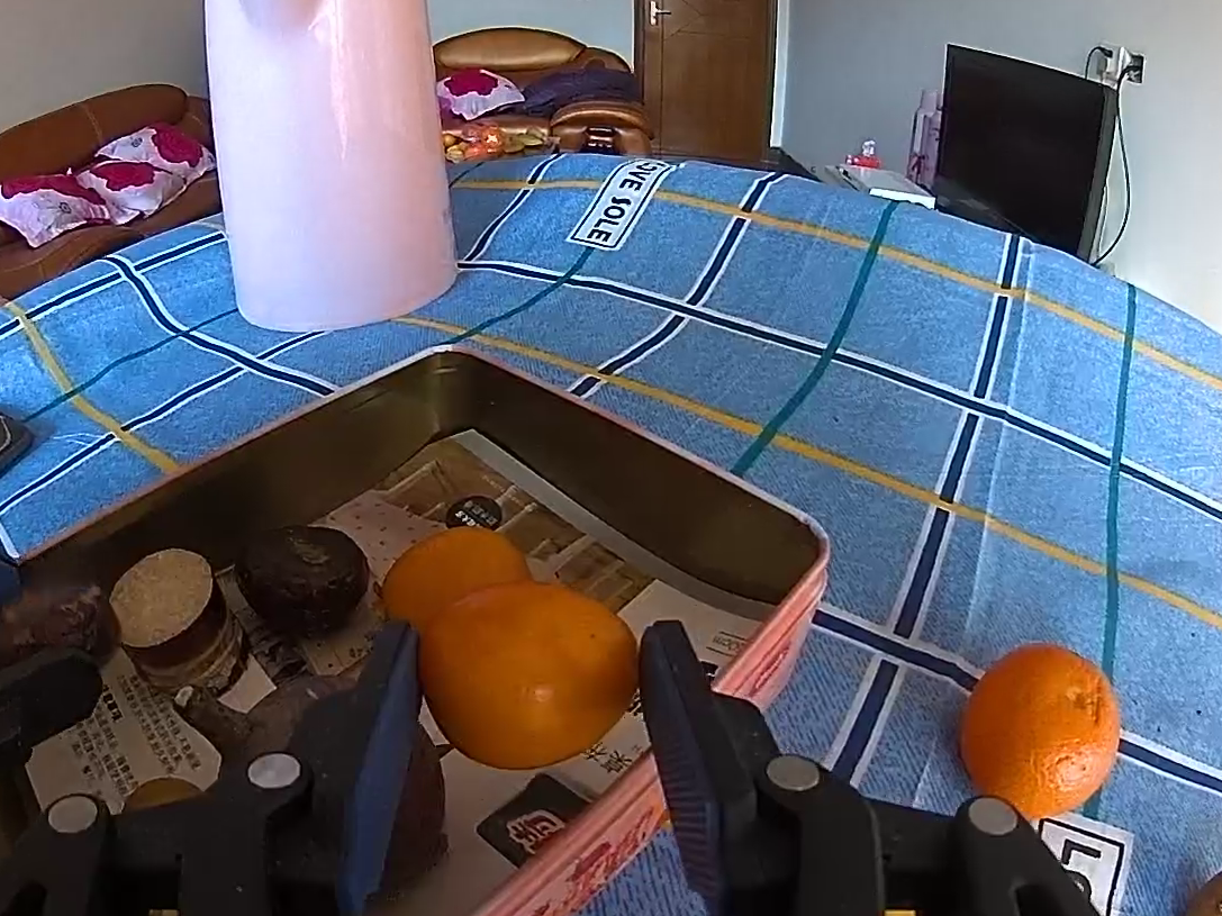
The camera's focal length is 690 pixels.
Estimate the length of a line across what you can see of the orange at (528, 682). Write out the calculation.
True size: about 3.2 cm
Opposite edges: (528, 581), (528, 768)
Apparent size = 768 - 581 = 187 px
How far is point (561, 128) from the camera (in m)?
2.938
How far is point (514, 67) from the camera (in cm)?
326.5
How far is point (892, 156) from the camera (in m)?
2.313
